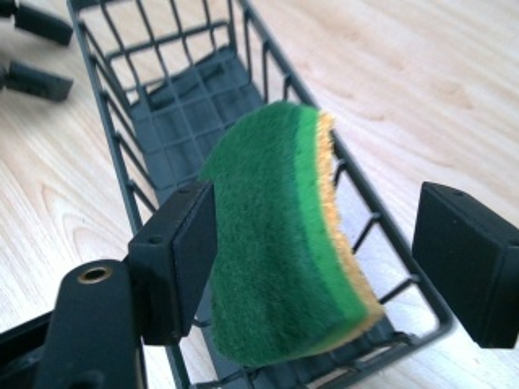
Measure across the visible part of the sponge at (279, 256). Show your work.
Actual size ≈ 9.7 cm
Endpoints: (242, 118), (306, 355)
Apparent size = √((306 - 242)² + (355 - 118)²) = 245 px
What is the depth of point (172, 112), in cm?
24.4
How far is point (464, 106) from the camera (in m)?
0.293
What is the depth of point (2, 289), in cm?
22.0
